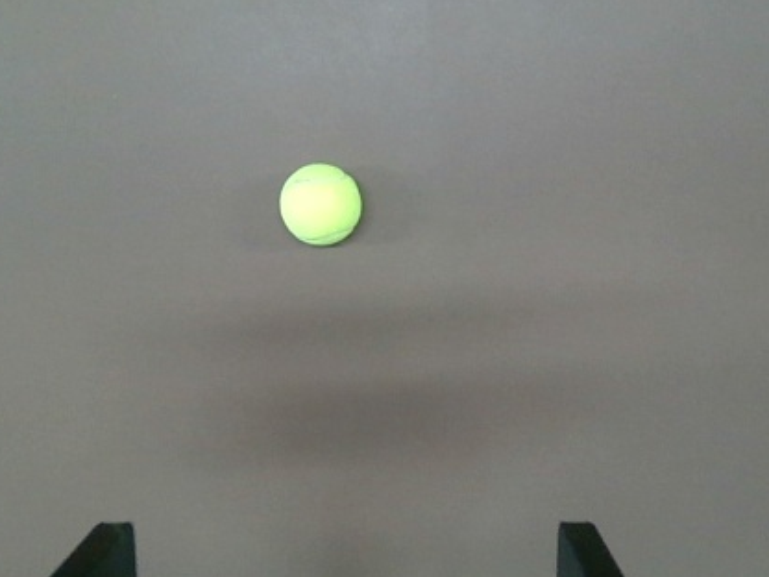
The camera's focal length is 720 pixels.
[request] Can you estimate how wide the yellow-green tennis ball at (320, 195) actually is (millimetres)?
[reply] 66 millimetres.
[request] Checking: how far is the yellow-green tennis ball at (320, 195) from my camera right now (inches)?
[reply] 22.5 inches.
